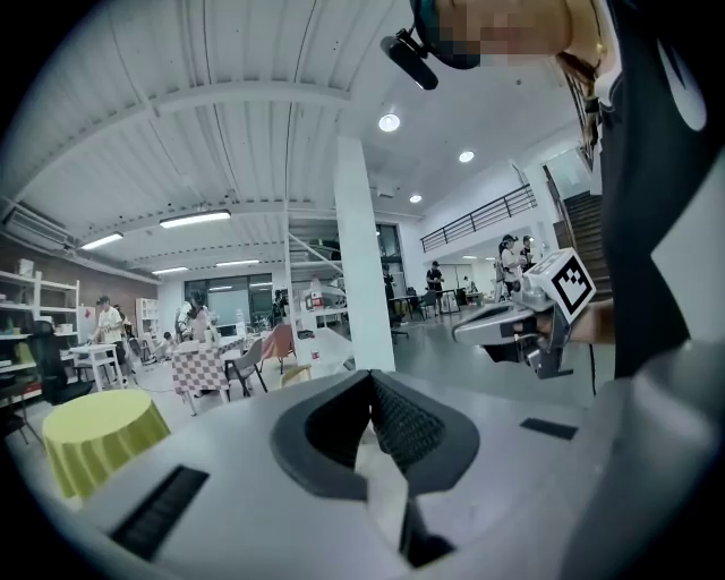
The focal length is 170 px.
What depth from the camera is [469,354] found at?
2.122m

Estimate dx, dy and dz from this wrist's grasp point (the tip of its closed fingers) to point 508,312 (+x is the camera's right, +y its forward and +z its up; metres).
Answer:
(0.175, 0.071, 0.021)

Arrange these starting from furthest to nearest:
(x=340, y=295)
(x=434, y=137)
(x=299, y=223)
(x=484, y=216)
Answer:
(x=484, y=216) → (x=434, y=137) → (x=340, y=295) → (x=299, y=223)

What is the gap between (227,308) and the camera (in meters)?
4.265

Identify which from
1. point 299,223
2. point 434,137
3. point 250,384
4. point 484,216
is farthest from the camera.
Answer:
point 484,216

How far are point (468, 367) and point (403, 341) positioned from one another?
1.554 metres

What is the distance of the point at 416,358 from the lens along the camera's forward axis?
2323 millimetres

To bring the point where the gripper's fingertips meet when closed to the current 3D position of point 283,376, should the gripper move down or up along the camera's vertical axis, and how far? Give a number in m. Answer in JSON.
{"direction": "down", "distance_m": 0.492}

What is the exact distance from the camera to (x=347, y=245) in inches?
51.89

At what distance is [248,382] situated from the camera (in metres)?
2.037

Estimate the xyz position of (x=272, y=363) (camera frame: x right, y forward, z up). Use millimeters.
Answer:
(-1934, 3135, -1597)

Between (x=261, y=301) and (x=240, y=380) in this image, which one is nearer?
(x=240, y=380)

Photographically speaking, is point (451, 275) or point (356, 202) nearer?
point (356, 202)

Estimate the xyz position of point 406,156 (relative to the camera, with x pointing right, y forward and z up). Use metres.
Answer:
(1.295, 4.565, 4.120)

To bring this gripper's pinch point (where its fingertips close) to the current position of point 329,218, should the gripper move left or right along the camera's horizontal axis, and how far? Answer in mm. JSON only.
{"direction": "left", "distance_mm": 347}

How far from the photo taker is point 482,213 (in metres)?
5.375

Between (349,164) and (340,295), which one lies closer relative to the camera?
(349,164)

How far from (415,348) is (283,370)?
2341 mm

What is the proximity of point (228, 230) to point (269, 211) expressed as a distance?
141.2 cm

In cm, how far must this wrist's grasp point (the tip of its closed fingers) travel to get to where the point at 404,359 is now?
254.5

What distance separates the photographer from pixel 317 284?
1.441 metres

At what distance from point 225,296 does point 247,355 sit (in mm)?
4039

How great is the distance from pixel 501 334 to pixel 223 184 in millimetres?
3088

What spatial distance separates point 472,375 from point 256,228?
14.769ft

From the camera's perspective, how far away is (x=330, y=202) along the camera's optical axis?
110.67 inches

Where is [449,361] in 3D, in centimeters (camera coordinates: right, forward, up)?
(111.1, 202.0, -99.7)

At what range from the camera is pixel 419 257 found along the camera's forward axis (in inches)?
284.77
